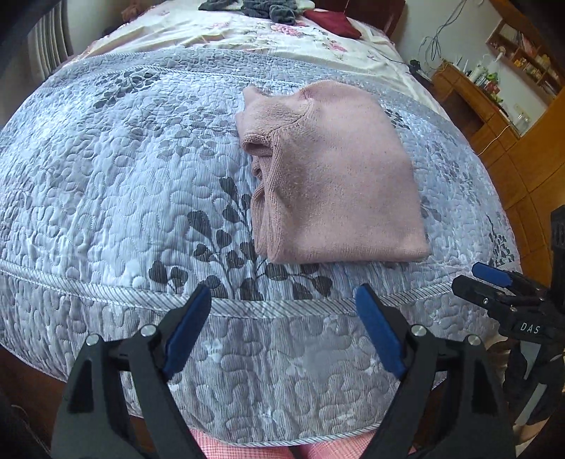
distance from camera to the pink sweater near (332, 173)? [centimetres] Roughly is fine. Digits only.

22

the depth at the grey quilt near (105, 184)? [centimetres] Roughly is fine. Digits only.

21

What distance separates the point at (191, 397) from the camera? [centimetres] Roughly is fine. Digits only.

14

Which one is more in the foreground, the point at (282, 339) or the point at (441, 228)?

point at (282, 339)

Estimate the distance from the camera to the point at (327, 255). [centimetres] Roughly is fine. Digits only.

21

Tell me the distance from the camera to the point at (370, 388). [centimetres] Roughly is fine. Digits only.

18

